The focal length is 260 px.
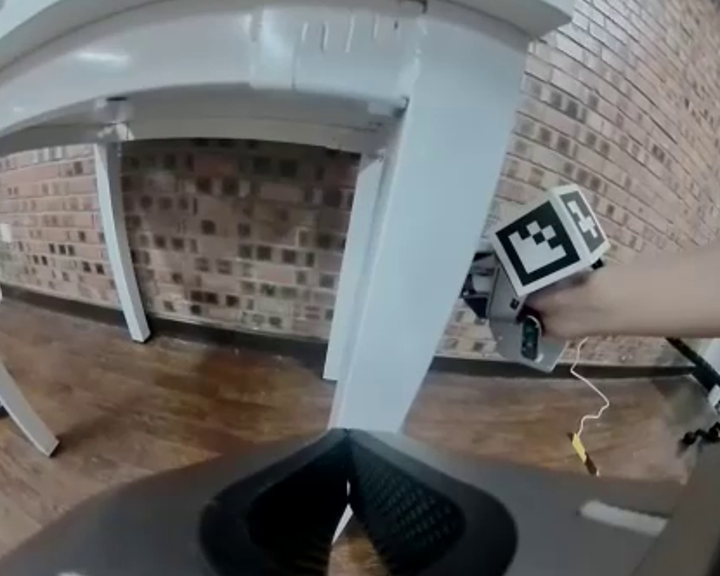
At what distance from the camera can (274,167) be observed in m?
0.62

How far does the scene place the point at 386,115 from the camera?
0.11m

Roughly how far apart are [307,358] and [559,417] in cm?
100.4

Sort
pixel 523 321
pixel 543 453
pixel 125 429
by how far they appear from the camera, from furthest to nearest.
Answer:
pixel 543 453 > pixel 125 429 > pixel 523 321

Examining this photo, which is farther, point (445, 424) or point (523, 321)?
point (445, 424)

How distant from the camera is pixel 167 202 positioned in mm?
631

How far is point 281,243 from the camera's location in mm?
712

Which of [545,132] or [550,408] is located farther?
[550,408]

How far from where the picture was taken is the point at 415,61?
3.36 inches

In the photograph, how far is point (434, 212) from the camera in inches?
4.57

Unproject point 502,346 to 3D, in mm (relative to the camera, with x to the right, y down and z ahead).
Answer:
(139, 55, 235)

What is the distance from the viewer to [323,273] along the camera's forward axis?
76.0 cm

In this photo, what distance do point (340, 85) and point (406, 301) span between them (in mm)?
106

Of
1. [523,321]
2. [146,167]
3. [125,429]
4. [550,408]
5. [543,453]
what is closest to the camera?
[523,321]

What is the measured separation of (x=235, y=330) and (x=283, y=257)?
0.33 metres

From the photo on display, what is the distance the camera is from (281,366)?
838 mm

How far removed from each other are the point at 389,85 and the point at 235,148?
0.66 m

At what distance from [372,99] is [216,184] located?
68.9 centimetres

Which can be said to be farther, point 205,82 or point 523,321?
point 523,321

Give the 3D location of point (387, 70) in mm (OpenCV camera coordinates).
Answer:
(12, -87, 88)

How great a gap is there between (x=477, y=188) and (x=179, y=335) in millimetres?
1034

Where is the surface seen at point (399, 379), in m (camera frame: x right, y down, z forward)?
(0.027, 0.060, 0.167)

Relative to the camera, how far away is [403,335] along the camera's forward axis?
14.9 centimetres
